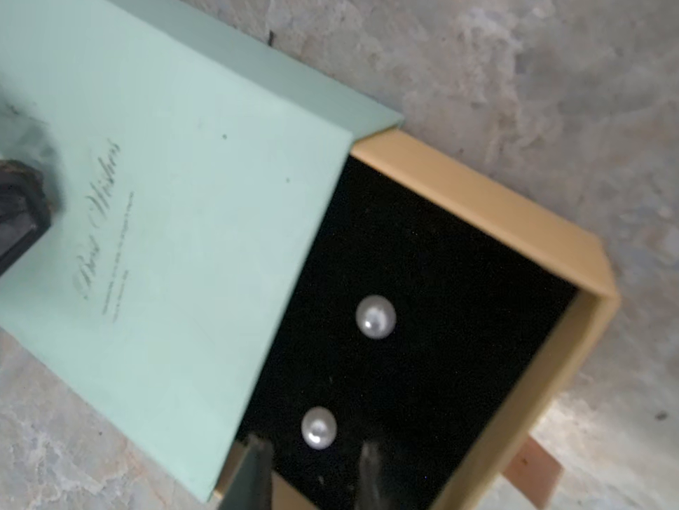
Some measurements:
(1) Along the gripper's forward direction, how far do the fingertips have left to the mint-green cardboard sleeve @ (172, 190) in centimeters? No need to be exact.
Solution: About 3 centimeters.
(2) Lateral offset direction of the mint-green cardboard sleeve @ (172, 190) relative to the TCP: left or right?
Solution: Left.
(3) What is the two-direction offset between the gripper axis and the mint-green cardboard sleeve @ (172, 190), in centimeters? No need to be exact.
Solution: 3 centimeters to the left, 5 centimeters up.
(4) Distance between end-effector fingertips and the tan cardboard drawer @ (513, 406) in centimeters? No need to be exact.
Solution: About 4 centimeters.
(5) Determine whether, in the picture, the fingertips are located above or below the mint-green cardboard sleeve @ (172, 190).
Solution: Below.
